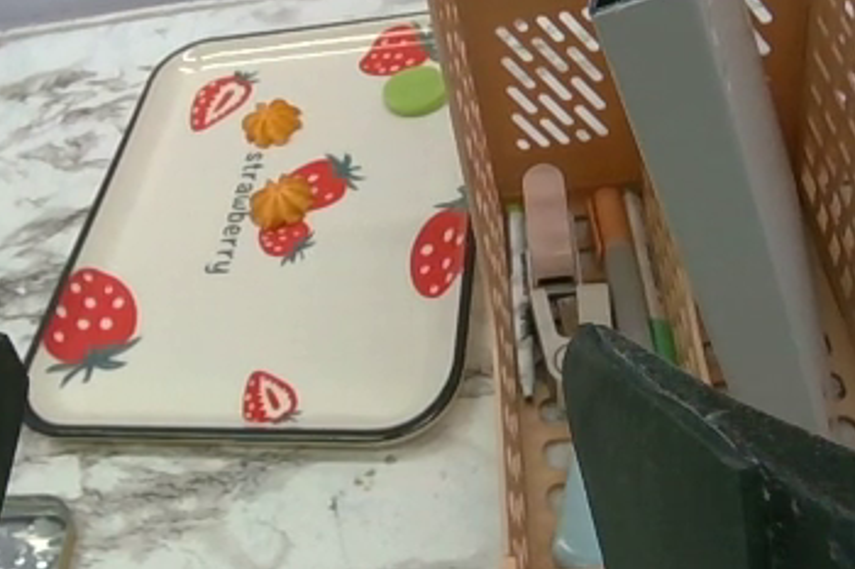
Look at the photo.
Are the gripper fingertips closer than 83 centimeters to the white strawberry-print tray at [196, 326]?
yes
